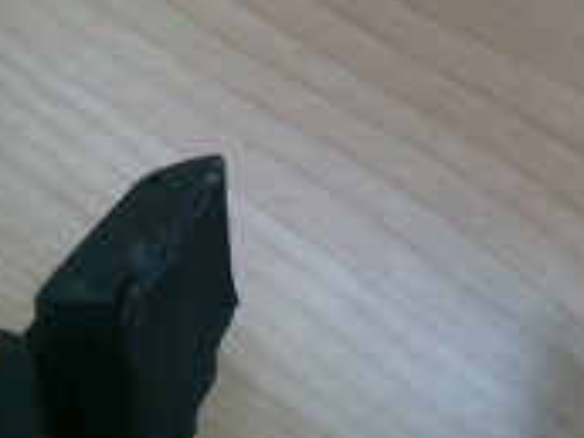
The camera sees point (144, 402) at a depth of 7.2 cm.
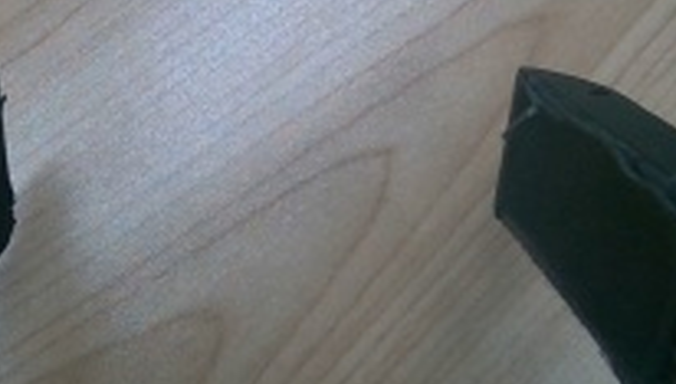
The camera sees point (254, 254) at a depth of 11.8 cm.
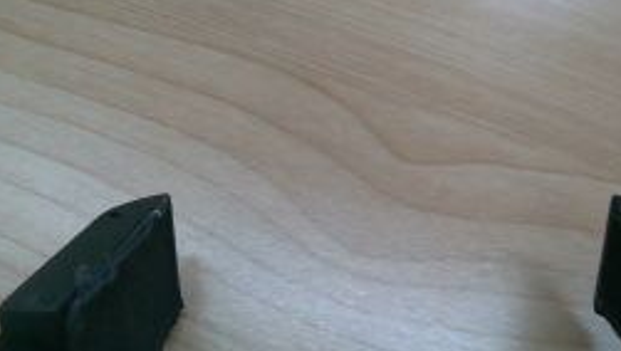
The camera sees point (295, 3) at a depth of 14.3 cm.
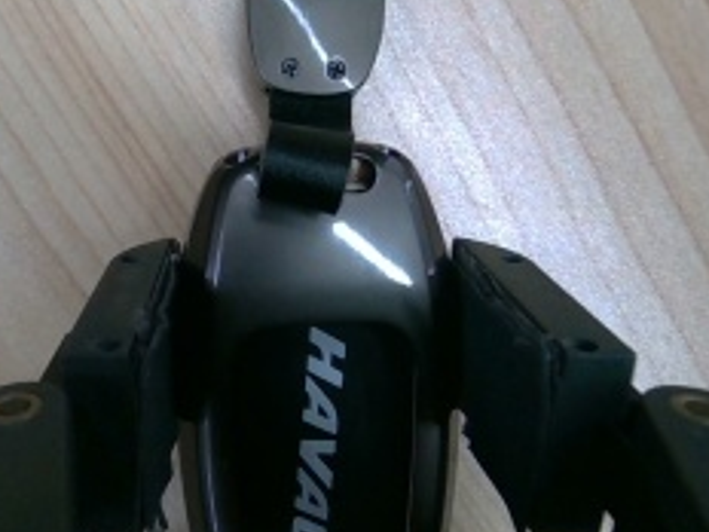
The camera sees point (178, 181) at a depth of 10.7 cm.
